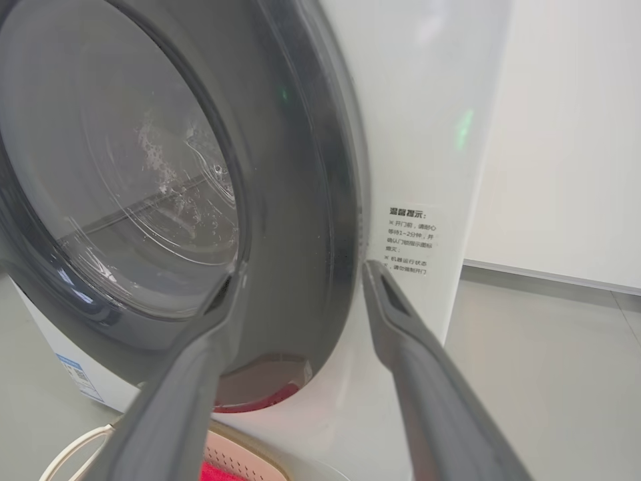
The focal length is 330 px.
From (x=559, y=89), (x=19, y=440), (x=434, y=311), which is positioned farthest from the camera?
(x=559, y=89)

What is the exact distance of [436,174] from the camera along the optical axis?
0.19 m

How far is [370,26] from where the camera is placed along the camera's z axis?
0.572ft

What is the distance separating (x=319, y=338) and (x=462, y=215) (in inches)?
4.78

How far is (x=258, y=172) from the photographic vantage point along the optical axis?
0.613 feet

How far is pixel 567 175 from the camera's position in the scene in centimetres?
72.0

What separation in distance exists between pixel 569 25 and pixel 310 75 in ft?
2.34

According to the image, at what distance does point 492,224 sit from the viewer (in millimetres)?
819

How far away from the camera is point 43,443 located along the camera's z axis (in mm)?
498

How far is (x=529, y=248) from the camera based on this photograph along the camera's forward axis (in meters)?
0.81

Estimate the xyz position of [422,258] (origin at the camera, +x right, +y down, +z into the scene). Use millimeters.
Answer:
(66, 12, 218)

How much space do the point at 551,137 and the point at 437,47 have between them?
681mm

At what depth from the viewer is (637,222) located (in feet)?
2.33

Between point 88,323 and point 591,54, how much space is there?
2.999 ft

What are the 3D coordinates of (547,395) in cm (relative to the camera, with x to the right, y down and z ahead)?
(42.7, 29.0, 61.5)

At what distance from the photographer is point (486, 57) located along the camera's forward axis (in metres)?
0.17

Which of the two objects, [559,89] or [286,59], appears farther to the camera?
[559,89]

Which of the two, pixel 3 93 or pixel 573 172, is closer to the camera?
pixel 3 93

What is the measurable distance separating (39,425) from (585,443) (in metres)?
0.96

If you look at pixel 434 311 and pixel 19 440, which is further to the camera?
pixel 19 440

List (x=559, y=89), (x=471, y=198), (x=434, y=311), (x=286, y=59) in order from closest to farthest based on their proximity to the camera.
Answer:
1. (x=286, y=59)
2. (x=471, y=198)
3. (x=434, y=311)
4. (x=559, y=89)

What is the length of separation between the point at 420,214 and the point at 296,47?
0.374 ft

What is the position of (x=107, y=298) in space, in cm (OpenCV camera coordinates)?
(-24.4, 6.6, 35.0)
